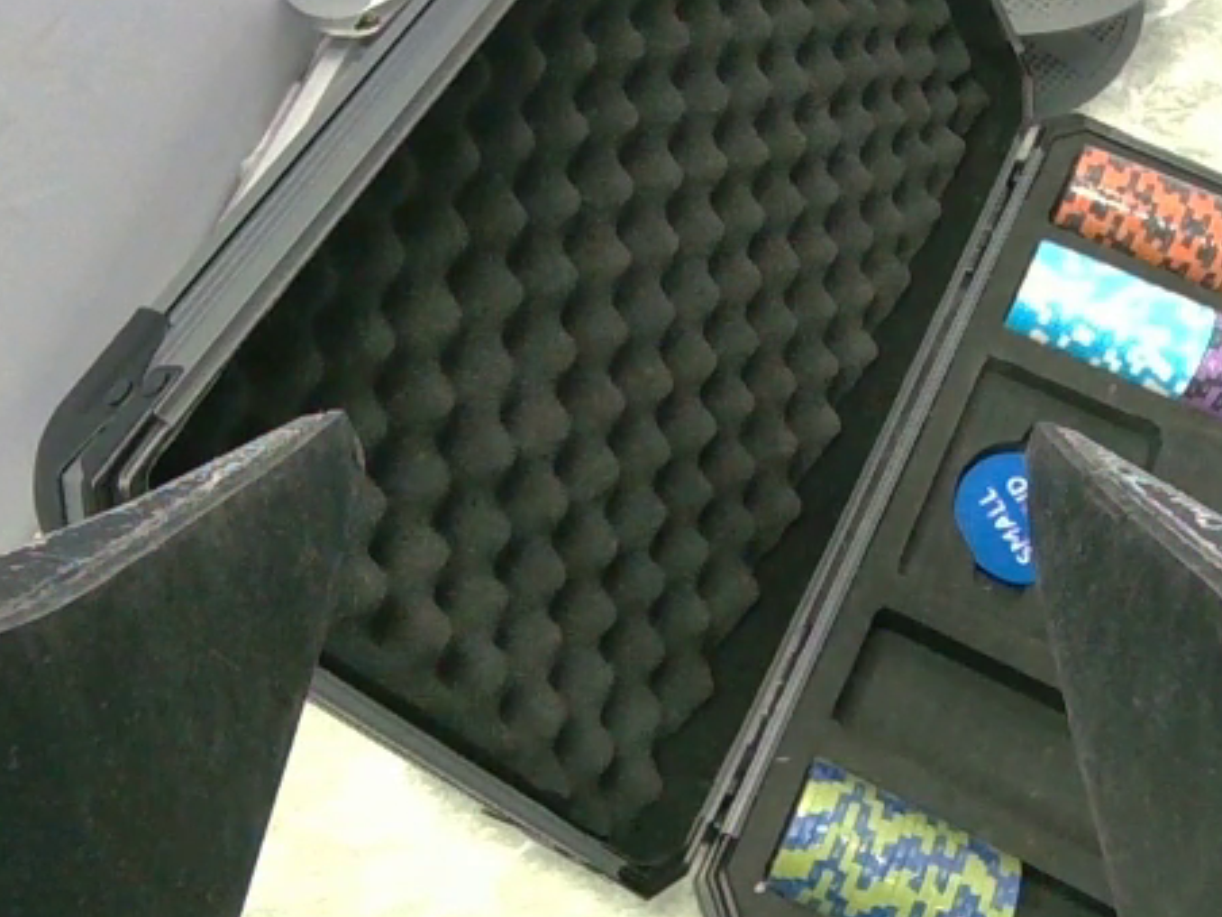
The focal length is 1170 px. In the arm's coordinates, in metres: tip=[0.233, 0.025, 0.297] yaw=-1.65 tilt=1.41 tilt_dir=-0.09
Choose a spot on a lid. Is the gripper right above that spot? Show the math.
Lid: pixel (606, 242)
Where the gripper would land: (651, 754)
Gap right in the image ≈ -0.020 m
Gap up in the image ≈ 0.124 m
Image right, in the arm's axes = (cos(yaw), sin(yaw)) = (cos(-1.65), sin(-1.65)) = (-0.079, -0.997)
Image up, in the arm's axes = (-sin(yaw), cos(yaw)) = (0.997, -0.079)
Move = gap right × image right + gap up × image up = -0.020 × (-0.079, -0.997) + 0.124 × (0.997, -0.079) = (0.125, 0.010) m
Target = tip + move = (0.233, 0.025) + (0.125, 0.010) = (0.358, 0.035) m
Length of the move = √(0.125² + 0.010²) = 0.125 m
Lined up (within 0.02 m)? 0.125 ≥ 0.02, so no
